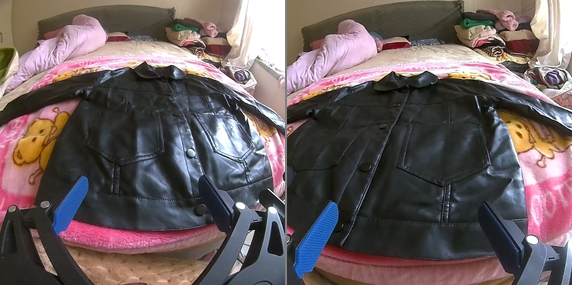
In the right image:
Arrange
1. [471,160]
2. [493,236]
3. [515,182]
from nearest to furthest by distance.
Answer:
[493,236], [515,182], [471,160]

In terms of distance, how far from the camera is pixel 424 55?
1184 millimetres

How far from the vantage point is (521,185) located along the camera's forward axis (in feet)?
0.676

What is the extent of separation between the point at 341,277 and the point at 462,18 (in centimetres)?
216.7

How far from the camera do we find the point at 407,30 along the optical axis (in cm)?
178.8

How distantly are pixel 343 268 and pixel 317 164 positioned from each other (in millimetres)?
172

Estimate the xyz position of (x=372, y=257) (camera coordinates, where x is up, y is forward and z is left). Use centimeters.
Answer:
(-12.4, 14.9, 5.8)

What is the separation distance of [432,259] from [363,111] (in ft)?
1.213

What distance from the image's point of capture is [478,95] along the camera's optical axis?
395 mm

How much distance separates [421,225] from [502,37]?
190.4cm

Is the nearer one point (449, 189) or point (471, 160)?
point (449, 189)

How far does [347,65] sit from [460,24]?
141.2 centimetres

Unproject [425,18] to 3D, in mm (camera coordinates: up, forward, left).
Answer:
(1536, 1728, -9)

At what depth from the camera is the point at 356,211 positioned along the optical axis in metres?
0.184

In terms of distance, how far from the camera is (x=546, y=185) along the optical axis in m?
0.218

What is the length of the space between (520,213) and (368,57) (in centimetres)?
138.9

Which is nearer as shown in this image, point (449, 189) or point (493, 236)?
point (493, 236)

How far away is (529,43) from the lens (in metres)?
1.419

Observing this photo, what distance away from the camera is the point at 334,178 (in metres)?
0.222

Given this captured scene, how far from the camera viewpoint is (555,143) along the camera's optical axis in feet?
0.975

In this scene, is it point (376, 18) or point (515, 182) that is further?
point (376, 18)

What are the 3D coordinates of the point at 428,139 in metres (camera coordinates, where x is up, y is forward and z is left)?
(0.005, 0.293, 0.002)

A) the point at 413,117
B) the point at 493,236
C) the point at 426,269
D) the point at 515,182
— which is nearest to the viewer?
the point at 493,236
